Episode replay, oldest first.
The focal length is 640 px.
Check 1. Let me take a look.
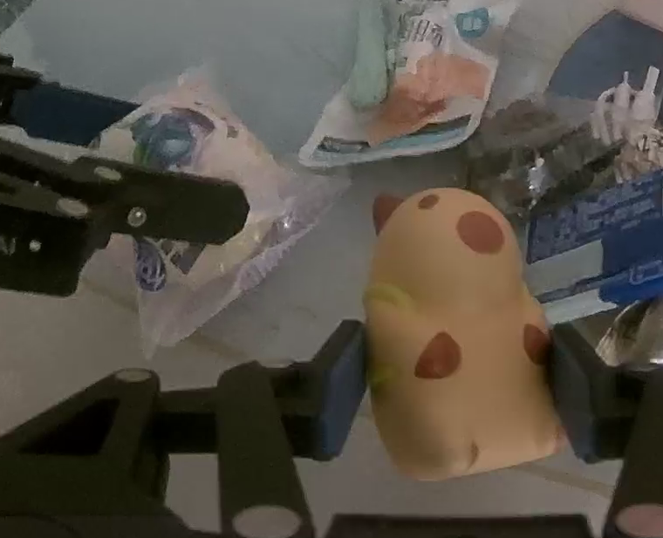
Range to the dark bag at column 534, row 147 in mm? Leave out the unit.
202
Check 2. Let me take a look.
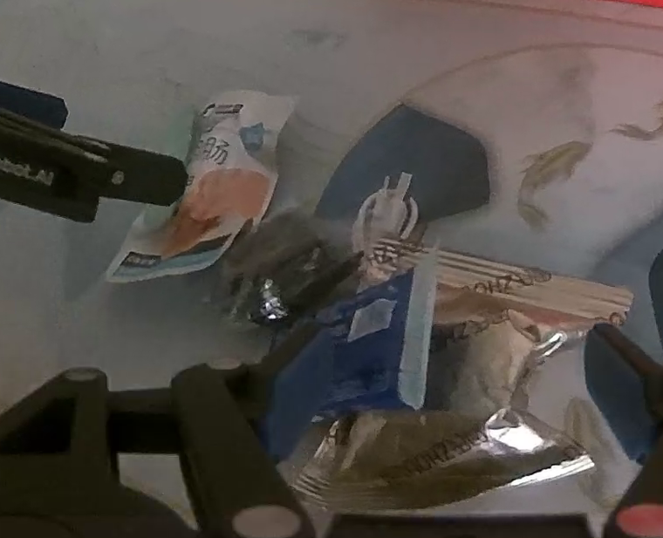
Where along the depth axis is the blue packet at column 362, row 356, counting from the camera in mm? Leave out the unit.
190
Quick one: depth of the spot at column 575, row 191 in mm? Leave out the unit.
258
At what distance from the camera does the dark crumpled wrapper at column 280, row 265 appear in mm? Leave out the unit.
236
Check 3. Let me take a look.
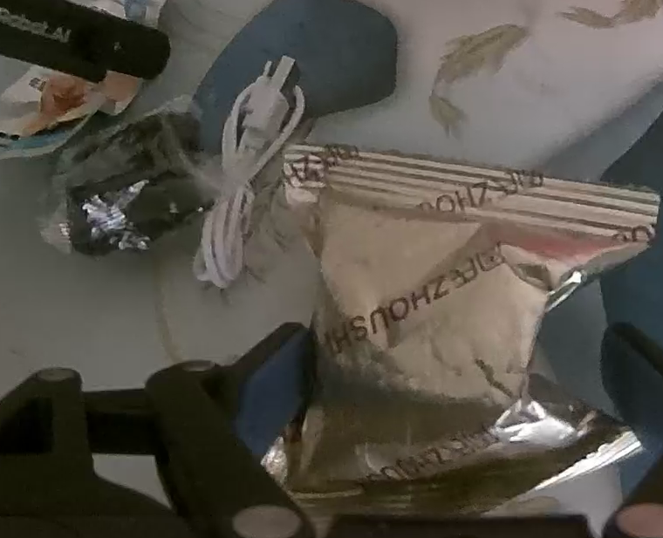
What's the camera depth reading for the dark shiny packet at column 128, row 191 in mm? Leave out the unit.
182
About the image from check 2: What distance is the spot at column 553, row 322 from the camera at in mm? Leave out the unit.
190
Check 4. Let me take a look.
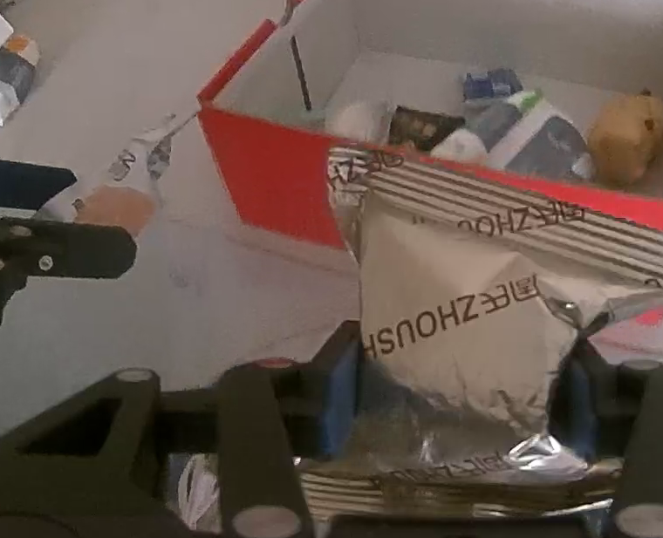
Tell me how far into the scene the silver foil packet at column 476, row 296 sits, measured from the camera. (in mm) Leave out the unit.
127
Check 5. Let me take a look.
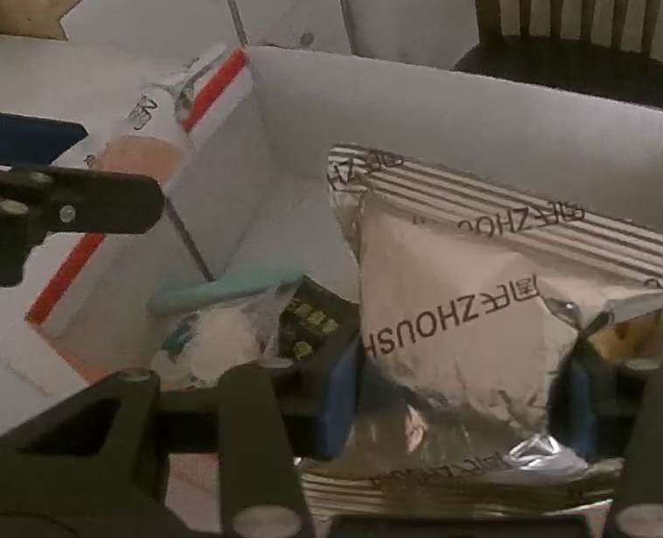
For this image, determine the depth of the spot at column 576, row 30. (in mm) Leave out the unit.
978
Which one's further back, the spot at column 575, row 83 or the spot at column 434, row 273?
spot at column 575, row 83
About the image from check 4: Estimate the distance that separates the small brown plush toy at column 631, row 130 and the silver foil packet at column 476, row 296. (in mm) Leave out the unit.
305
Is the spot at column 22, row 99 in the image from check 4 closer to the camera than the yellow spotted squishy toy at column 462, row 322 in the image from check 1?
no
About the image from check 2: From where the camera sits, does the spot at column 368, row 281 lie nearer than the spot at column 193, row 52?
yes
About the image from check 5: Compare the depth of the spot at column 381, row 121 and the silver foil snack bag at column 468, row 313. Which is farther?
spot at column 381, row 121
